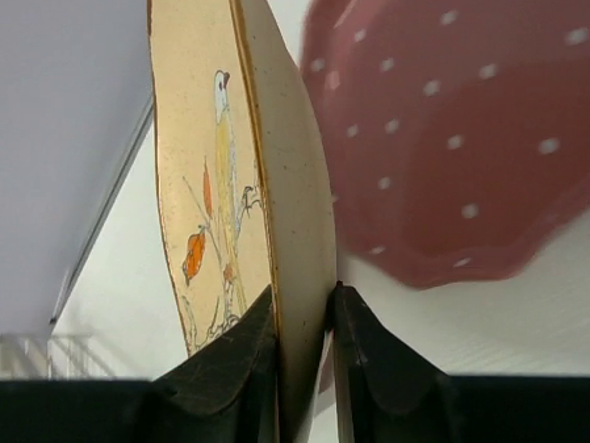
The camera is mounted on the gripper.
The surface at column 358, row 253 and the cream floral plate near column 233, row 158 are 13.4 centimeters apart.
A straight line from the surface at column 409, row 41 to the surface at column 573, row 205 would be 11.5 centimeters long.
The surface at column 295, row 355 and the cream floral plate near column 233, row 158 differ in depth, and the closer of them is the surface at column 295, row 355.
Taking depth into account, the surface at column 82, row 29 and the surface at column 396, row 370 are 48.1 centimeters apart.
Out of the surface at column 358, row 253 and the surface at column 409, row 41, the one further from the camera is the surface at column 358, row 253.
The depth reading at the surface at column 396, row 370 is 8.3 centimeters.
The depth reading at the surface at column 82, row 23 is 46.3 centimeters.
